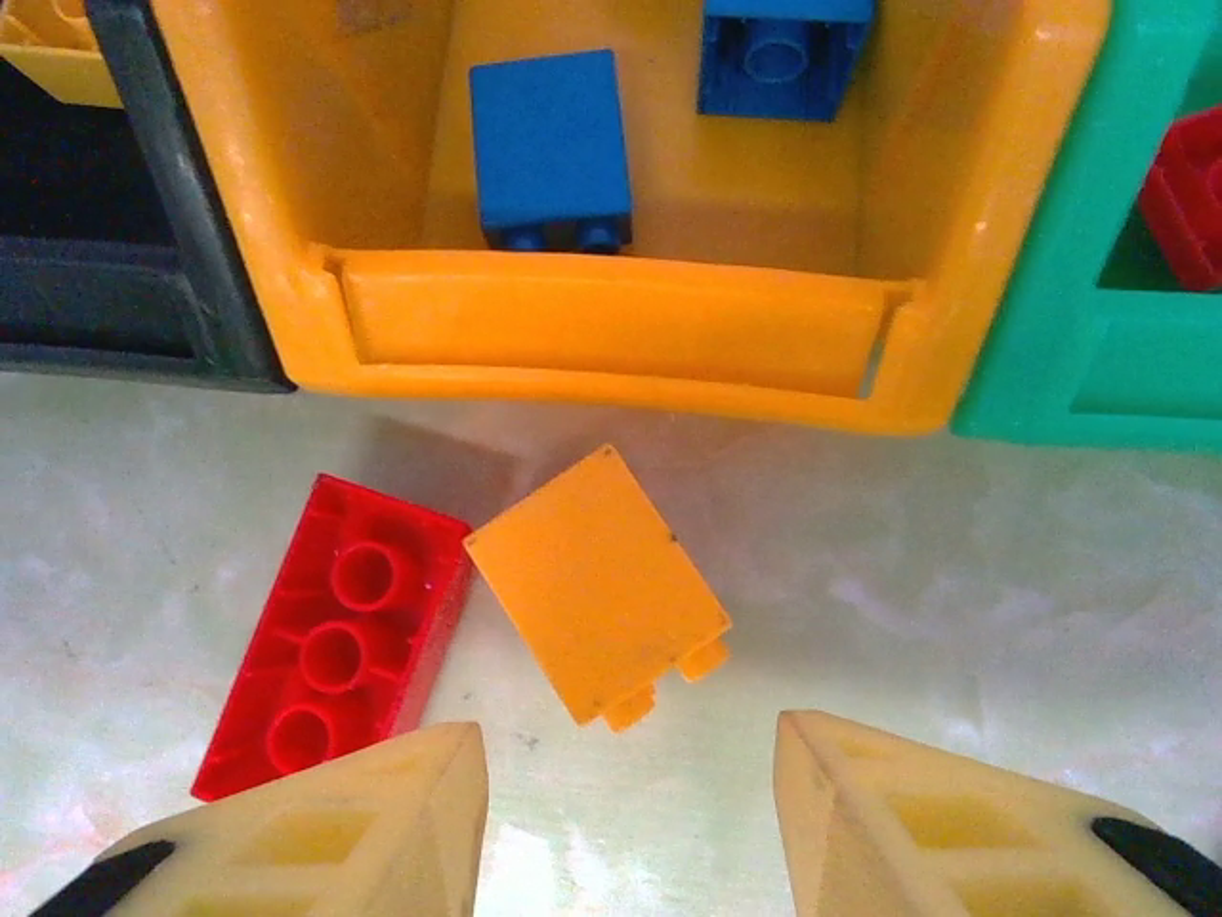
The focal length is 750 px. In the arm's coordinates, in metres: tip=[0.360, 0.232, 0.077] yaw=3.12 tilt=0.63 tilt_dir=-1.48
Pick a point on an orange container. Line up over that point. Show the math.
Orange container: at (867, 285)
Going straight down, the gripper lands at: (647, 709)
Error right in the image ≈ 0.039 m
Error up in the image ≈ 0.067 m
Image right, in the arm's axes = (cos(yaw), sin(yaw)) = (cos(3.12), sin(3.12)) = (-1.000, 0.022)
Image up, in the arm's axes = (-sin(yaw), cos(yaw)) = (-0.022, -1.000)
Move = error right × image right + error up × image up = 0.039 × (-1.000, 0.022) + 0.067 × (-0.022, -1.000) = (-0.040, -0.066) m
Target = tip + move = (0.360, 0.232) + (-0.040, -0.066) = (0.320, 0.166) m
Distance to move = √((-0.040)² + (-0.066)²) = 0.077 m
Already lined up (within 0.02 m)? 0.077 ≥ 0.02, so no
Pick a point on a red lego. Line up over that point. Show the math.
Red lego: at (354, 631)
Going straight down, the gripper lands at: (647, 709)
Error right in the image ≈ -0.054 m
Error up in the image ≈ 0.014 m
Image right, in the arm's axes = (cos(yaw), sin(yaw)) = (cos(3.12), sin(3.12)) = (-1.000, 0.022)
Image up, in the arm's axes = (-sin(yaw), cos(yaw)) = (-0.022, -1.000)
Move = error right × image right + error up × image up = -0.054 × (-1.000, 0.022) + 0.014 × (-0.022, -1.000) = (0.054, -0.015) m
Target = tip + move = (0.360, 0.232) + (0.054, -0.015) = (0.414, 0.217) m
Distance to move = √(0.054² + (-0.015)²) = 0.056 m
Already lined up (within 0.02 m)? 0.056 ≥ 0.02, so no
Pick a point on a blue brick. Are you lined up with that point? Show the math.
Blue brick: at (545, 113)
Going straight down, the gripper lands at: (647, 709)
Error right in the image ≈ -0.018 m
Error up in the image ≈ 0.119 m
Image right, in the arm's axes = (cos(yaw), sin(yaw)) = (cos(3.12), sin(3.12)) = (-1.000, 0.022)
Image up, in the arm's axes = (-sin(yaw), cos(yaw)) = (-0.022, -1.000)
Move = error right × image right + error up × image up = -0.018 × (-1.000, 0.022) + 0.119 × (-0.022, -1.000) = (0.015, -0.119) m
Target = tip + move = (0.360, 0.232) + (0.015, -0.119) = (0.375, 0.113) m
Distance to move = √(0.015² + (-0.119)²) = 0.120 m
Lined up (within 0.02 m)? 0.120 ≥ 0.02, so no
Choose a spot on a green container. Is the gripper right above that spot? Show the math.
Green container: at (1100, 354)
Going straight down, the gripper lands at: (647, 709)
Error right in the image ≈ 0.075 m
Error up in the image ≈ 0.056 m
Image right, in the arm's axes = (cos(yaw), sin(yaw)) = (cos(3.12), sin(3.12)) = (-1.000, 0.022)
Image up, in the arm's axes = (-sin(yaw), cos(yaw)) = (-0.022, -1.000)
Move = error right × image right + error up × image up = 0.075 × (-1.000, 0.022) + 0.056 × (-0.022, -1.000) = (-0.076, -0.054) m
Target = tip + move = (0.360, 0.232) + (-0.076, -0.054) = (0.284, 0.178) m
Distance to move = √((-0.076)² + (-0.054)²) = 0.093 m
Lined up (within 0.02 m)? 0.093 ≥ 0.02, so no
